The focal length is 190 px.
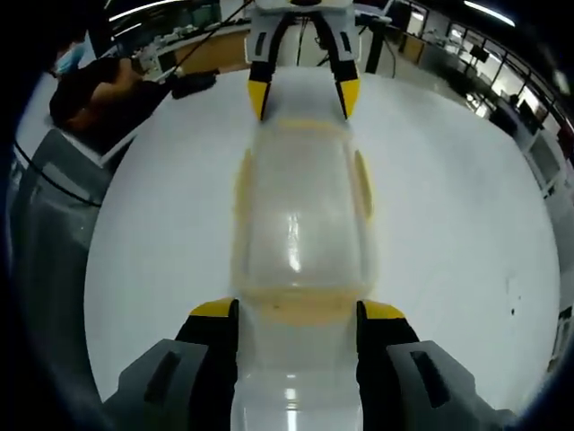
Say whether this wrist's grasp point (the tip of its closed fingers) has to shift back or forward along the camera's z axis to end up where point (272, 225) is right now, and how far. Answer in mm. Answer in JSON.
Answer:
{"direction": "forward", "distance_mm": 28}

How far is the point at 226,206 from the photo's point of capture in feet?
0.54

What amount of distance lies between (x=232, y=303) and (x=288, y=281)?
4.9 cm

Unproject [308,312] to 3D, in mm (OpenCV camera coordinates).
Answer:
(10, 68, 126)

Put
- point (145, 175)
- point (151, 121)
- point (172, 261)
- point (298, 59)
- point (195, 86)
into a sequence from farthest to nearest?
point (298, 59), point (195, 86), point (151, 121), point (145, 175), point (172, 261)

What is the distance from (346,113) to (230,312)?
0.21 meters

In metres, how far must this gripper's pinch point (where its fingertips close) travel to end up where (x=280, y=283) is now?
0.03

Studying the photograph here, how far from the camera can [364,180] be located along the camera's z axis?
0.17 meters

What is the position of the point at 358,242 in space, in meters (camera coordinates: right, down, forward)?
(0.051, 0.020, 0.149)

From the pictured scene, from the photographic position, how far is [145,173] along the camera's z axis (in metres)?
0.19

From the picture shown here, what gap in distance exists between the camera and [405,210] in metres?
0.16

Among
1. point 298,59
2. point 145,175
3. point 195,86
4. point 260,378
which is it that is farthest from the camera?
point 298,59

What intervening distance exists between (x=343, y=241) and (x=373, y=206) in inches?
1.77

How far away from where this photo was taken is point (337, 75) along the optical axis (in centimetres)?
14.8

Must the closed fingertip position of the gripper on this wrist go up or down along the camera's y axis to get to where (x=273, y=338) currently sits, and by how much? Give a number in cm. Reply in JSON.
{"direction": "down", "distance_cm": 3.2}

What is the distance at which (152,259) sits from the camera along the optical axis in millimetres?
141

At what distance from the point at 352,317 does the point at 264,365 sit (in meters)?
0.08

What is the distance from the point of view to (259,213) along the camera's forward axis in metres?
0.16

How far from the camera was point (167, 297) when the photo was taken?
0.13m

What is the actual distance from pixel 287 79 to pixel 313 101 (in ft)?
0.32

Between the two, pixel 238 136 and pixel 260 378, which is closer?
pixel 260 378

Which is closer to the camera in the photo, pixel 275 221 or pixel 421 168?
pixel 275 221

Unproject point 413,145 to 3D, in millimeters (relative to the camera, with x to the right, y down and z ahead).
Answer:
(155, -96, 203)

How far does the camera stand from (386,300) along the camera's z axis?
12.8 centimetres

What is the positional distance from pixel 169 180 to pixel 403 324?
242 mm

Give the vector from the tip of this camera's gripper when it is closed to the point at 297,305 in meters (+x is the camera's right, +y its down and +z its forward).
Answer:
(-0.010, 0.008, 0.001)

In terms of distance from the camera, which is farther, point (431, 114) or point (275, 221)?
point (431, 114)
